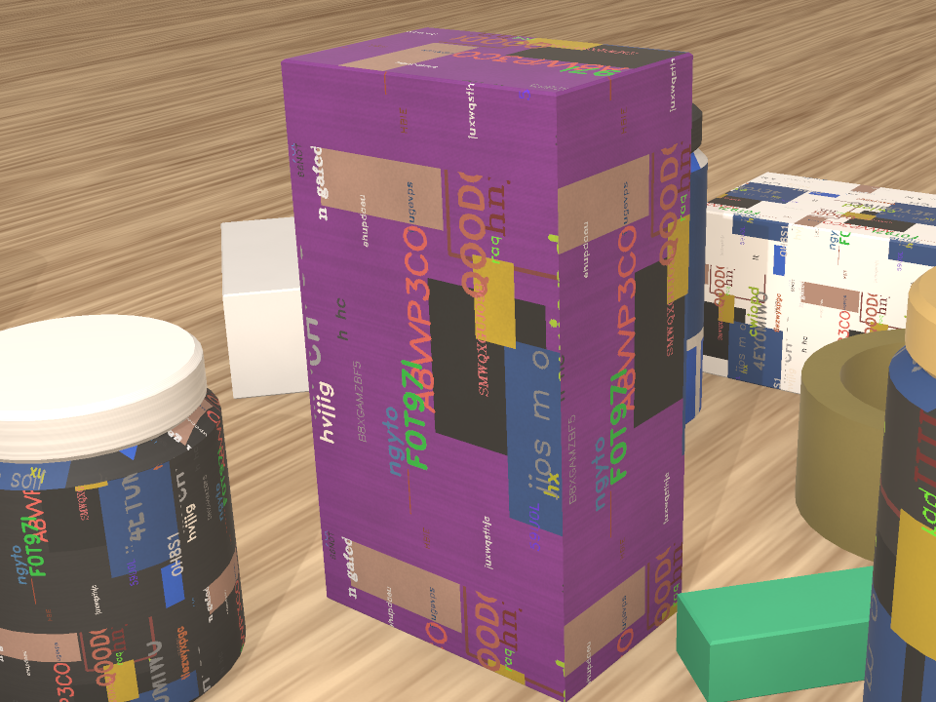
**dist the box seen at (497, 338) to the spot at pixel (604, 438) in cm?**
About 4.3 centimeters.

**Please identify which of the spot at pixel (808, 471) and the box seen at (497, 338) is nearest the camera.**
The box seen at (497, 338).

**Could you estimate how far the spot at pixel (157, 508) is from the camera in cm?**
About 37.8 centimeters.

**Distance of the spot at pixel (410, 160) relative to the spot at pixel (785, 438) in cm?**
About 24.7 centimeters.

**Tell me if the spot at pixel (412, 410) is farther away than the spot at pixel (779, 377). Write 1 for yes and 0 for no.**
0

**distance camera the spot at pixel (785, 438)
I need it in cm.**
About 56.1 centimeters.

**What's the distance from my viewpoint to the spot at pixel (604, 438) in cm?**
About 39.0 centimeters.

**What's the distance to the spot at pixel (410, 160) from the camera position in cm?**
About 37.6 centimeters.

